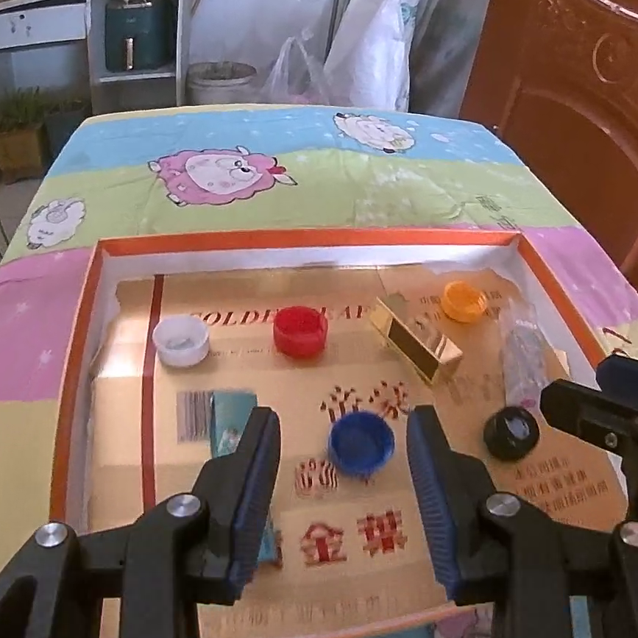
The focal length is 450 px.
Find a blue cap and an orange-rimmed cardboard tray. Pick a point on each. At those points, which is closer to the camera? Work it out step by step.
Blue cap: pixel (360, 437), depth ≈ 20.2 cm
Orange-rimmed cardboard tray: pixel (357, 570), depth ≈ 17.2 cm
Comparison: 17.2 < 20.2
Answer: orange-rimmed cardboard tray
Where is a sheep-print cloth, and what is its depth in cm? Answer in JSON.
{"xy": [185, 168], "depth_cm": 38.5}
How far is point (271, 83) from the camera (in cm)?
114.5
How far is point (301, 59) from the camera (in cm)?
114.0
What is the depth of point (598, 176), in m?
0.663
